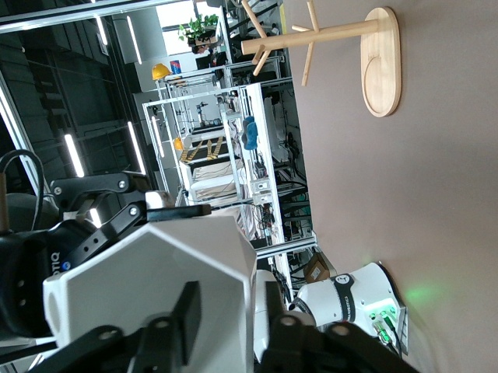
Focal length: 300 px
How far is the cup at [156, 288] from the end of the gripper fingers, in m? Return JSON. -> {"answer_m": 0.045}
